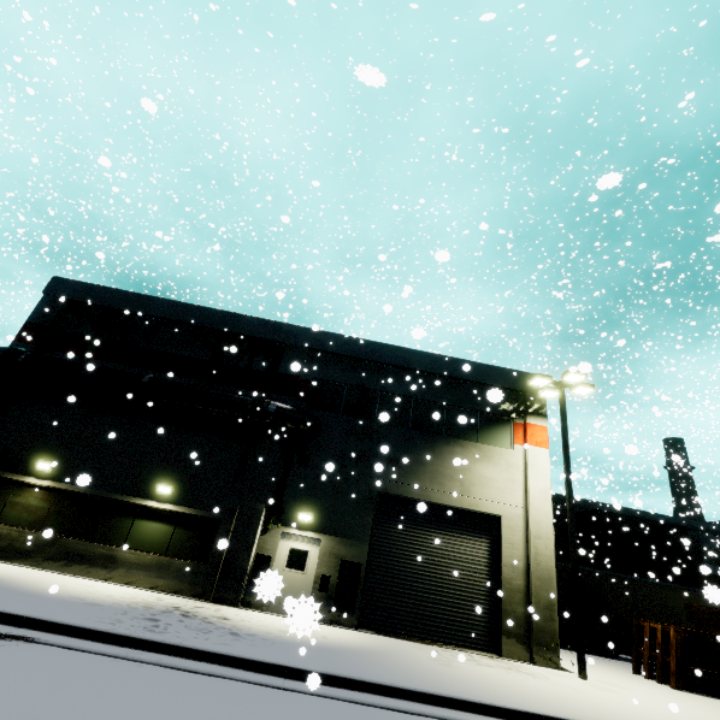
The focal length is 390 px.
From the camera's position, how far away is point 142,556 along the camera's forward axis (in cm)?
1330

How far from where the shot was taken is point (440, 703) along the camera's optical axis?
7307 mm

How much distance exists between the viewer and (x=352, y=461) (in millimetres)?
15486

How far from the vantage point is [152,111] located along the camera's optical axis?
374 cm

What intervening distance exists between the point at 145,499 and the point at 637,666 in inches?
766

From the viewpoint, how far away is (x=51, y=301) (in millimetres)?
16955

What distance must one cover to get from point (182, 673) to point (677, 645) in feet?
53.4

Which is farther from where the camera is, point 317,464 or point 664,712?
point 317,464

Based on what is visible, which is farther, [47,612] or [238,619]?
[238,619]

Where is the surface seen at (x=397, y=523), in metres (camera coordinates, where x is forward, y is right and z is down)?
(14.93, 1.48, 6.36)

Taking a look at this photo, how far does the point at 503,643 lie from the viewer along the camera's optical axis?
13.3 m

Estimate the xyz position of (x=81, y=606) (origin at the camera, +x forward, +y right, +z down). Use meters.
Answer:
(8.69, -6.29, 5.59)

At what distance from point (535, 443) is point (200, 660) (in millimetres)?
14083

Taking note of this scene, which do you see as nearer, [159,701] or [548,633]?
[159,701]

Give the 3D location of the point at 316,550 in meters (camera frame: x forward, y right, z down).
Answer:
(14.01, -1.58, 6.98)

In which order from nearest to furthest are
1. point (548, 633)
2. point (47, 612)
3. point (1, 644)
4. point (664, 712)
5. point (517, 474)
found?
point (1, 644), point (47, 612), point (664, 712), point (548, 633), point (517, 474)

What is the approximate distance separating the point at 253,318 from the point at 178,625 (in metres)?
11.9

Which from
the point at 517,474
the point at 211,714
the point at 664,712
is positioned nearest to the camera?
the point at 211,714

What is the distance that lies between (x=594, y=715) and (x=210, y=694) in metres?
7.75

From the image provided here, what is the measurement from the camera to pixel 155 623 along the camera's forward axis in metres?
8.52

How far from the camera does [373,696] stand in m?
7.16

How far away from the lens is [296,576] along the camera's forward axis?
13592 millimetres

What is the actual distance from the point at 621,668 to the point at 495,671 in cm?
899
